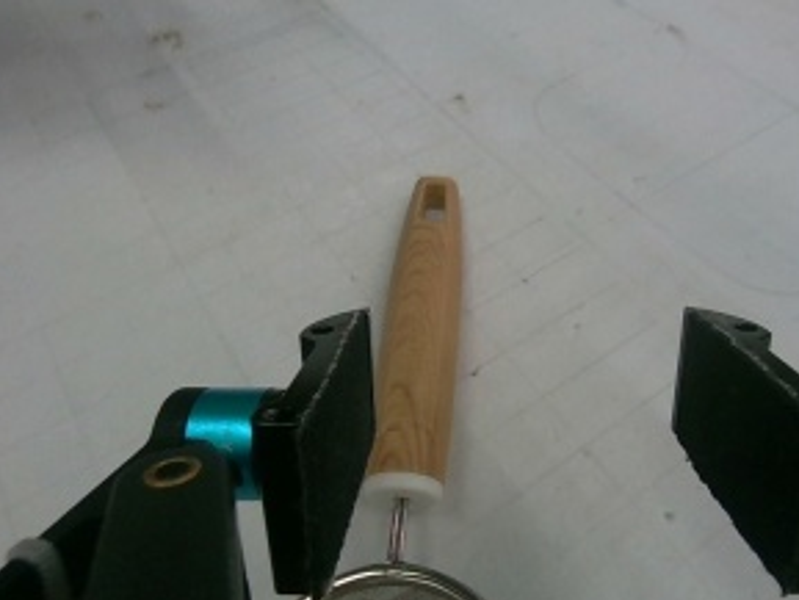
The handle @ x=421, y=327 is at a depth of 18 centimetres.
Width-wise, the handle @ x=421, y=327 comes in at 2 centimetres.
